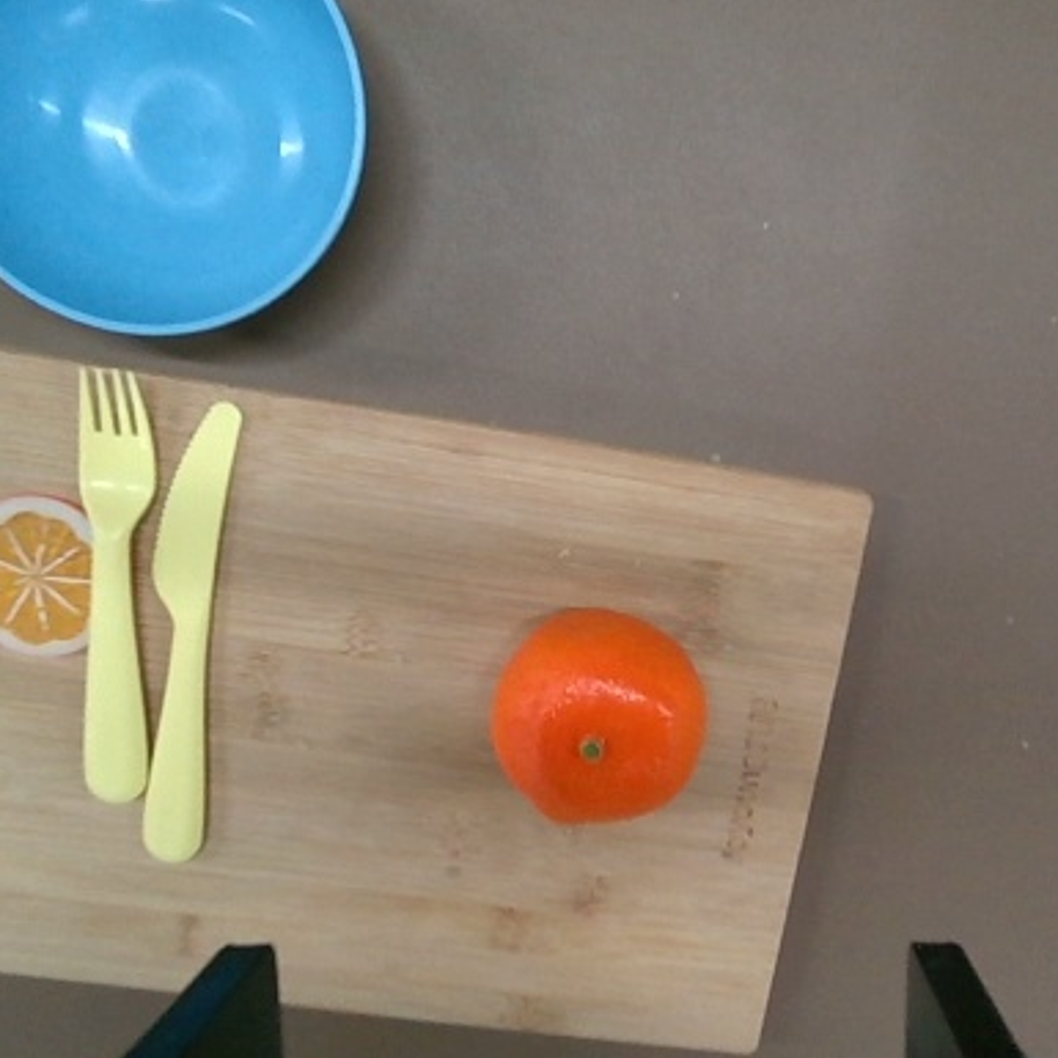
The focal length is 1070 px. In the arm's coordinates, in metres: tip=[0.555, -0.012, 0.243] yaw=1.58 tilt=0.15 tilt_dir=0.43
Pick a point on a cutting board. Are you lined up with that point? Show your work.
Cutting board: at (399, 545)
Spot straight below the gripper: (593, 600)
Offset right in the picture ~ -0.070 m
Offset up in the picture ~ 0.019 m
Picture right, in the arm's axes = (cos(yaw), sin(yaw)) = (cos(1.58), sin(1.58)) = (-0.009, 1.000)
Picture up, in the arm's axes = (-sin(yaw), cos(yaw)) = (-1.000, -0.009)
Move = offset right * picture right + offset up * picture up = -0.070 * (-0.009, 1.000) + 0.019 * (-1.000, -0.009) = (-0.018, -0.070) m
Goal = tip + move = (0.555, -0.012) + (-0.018, -0.070) = (0.537, -0.082) m
Length of the move = sqrt((-0.018)**2 + (-0.070)**2) = 0.072 m
Lined up (within 0.02 m)? 0.072 >= 0.02, so no
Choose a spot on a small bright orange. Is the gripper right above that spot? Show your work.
Small bright orange: at (603, 704)
Spot straight below the gripper: (593, 600)
Offset right in the picture ~ 0.002 m
Offset up in the picture ~ -0.025 m
Picture right, in the arm's axes = (cos(yaw), sin(yaw)) = (cos(1.58), sin(1.58)) = (-0.009, 1.000)
Picture up, in the arm's axes = (-sin(yaw), cos(yaw)) = (-1.000, -0.009)
Move = offset right * picture right + offset up * picture up = 0.002 * (-0.009, 1.000) + (-0.025) * (-1.000, -0.009) = (0.025, 0.002) m
Goal = tip + move = (0.555, -0.012) + (0.025, 0.002) = (0.580, -0.010) m
Length of the move = sqrt(0.025**2 + 0.002**2) = 0.025 m
Lined up (within 0.02 m)? 0.025 >= 0.02, so no
